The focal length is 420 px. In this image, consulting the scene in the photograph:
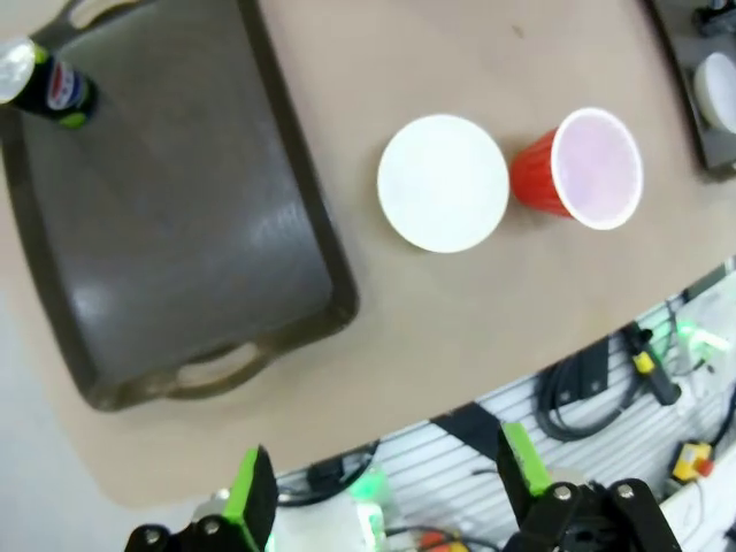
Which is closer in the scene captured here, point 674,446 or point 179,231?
point 179,231

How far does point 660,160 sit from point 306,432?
51.0 cm

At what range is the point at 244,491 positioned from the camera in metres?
0.106

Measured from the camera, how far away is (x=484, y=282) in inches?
15.22

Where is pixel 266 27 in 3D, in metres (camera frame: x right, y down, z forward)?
(-0.078, -0.217, 0.299)

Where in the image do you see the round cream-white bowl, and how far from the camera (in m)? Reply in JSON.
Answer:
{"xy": [443, 182], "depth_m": 0.314}

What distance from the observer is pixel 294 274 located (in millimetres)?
359

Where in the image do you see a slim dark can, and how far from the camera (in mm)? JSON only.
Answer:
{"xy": [45, 86], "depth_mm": 230}

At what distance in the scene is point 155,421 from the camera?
358 millimetres

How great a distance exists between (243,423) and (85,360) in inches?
6.60

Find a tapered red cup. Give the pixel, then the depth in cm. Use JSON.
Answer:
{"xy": [575, 170], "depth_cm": 32.8}

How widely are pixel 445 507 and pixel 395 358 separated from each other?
0.397 metres

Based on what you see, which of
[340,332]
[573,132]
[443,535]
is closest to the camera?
[573,132]

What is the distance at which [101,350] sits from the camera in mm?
338

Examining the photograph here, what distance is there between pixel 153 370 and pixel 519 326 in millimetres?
359

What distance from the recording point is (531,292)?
0.393 metres

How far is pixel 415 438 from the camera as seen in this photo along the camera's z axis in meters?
0.580

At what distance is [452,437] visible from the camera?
58.3 centimetres

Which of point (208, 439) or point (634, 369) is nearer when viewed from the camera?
point (208, 439)

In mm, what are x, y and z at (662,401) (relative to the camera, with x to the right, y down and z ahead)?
(558, 215, 602)
